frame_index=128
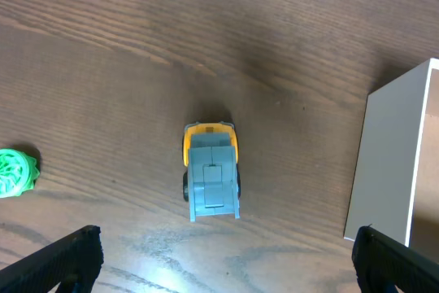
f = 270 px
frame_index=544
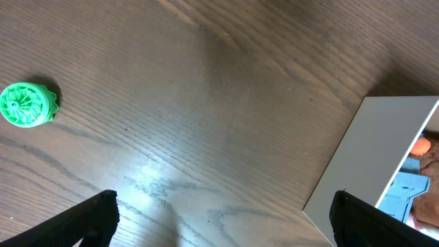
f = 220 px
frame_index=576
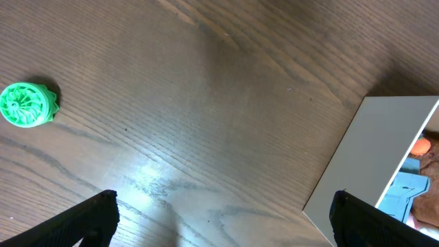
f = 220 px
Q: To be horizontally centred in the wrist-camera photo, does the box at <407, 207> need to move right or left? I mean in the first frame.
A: left
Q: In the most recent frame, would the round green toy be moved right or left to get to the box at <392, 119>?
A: right
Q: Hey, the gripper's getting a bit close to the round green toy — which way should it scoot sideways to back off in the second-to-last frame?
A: right
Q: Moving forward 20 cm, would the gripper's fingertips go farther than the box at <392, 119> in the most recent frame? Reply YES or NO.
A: YES.
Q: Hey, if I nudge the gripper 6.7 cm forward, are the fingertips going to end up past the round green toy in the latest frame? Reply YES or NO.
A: NO.
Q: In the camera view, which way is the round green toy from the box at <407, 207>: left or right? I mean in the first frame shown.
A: left
